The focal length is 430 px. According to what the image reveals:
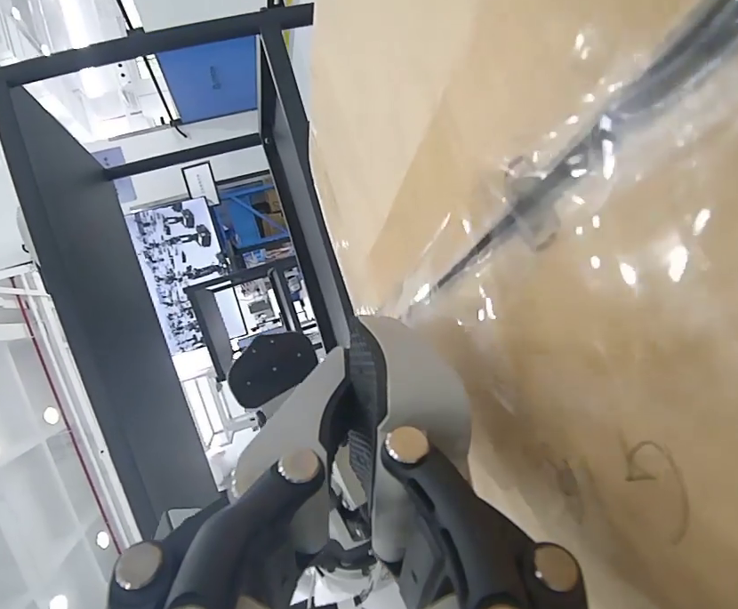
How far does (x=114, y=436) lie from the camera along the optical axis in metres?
0.508

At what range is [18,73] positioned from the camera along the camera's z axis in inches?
19.55

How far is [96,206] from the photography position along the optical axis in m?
0.676

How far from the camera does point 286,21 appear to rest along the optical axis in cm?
57.3

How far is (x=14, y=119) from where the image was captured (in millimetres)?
494

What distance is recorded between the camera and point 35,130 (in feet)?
1.773

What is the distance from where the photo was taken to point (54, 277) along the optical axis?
50.1 centimetres
